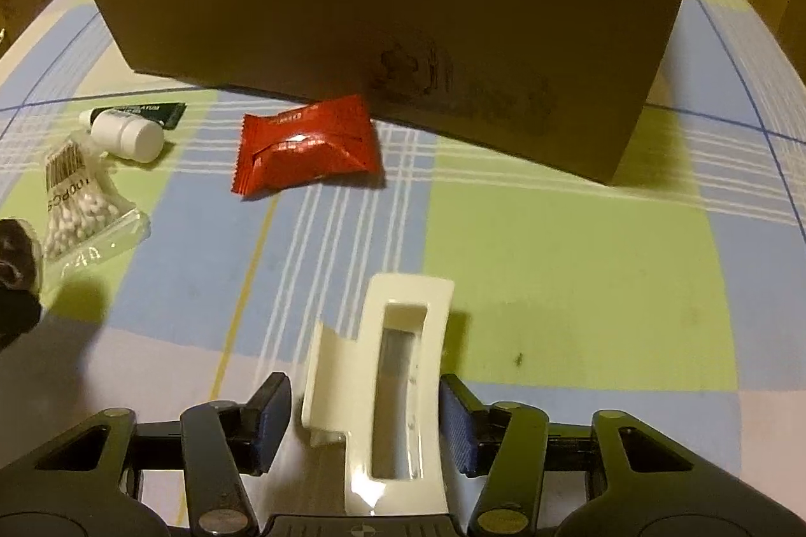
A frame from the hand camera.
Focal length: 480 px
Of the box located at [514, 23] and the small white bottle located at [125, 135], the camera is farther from the small white bottle.
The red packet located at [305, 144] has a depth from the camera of 22.5 cm.
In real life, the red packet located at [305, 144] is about 7.2 cm long.
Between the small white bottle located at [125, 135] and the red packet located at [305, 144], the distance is 11.9 cm.
